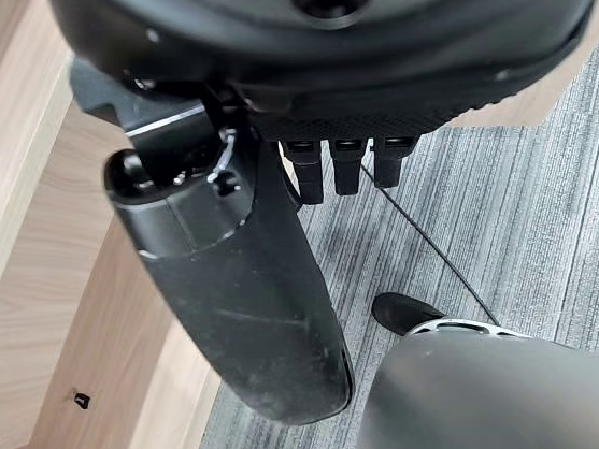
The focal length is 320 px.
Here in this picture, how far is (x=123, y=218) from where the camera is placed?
0.212 feet

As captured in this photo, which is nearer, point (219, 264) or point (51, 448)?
point (219, 264)

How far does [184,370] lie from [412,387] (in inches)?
22.97

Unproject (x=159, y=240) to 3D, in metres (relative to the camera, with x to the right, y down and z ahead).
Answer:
(-0.027, 0.003, 0.065)

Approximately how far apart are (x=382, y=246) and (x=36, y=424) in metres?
0.78

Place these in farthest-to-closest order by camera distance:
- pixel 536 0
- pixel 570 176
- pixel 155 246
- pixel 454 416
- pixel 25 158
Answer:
1. pixel 570 176
2. pixel 25 158
3. pixel 454 416
4. pixel 155 246
5. pixel 536 0

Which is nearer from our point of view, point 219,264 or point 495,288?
point 219,264

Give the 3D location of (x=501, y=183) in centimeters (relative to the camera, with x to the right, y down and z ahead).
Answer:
(35.4, -7.2, 55.6)

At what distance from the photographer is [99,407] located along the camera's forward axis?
0.63m

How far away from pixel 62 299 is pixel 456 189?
0.78 meters

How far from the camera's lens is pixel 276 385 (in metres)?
0.09

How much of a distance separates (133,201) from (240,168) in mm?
21

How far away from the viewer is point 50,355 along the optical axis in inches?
25.84

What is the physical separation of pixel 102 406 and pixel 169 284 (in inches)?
29.04

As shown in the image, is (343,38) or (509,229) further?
(509,229)

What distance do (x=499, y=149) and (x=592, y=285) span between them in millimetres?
261

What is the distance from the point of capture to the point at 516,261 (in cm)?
52.8

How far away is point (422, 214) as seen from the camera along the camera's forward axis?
1.918ft

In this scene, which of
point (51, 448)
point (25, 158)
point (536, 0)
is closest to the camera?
point (536, 0)

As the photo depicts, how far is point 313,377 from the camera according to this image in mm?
96

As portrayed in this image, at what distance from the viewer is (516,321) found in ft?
1.68

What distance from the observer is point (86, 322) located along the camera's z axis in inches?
26.71

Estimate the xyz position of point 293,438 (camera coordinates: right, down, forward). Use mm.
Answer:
(-11, 382, 581)
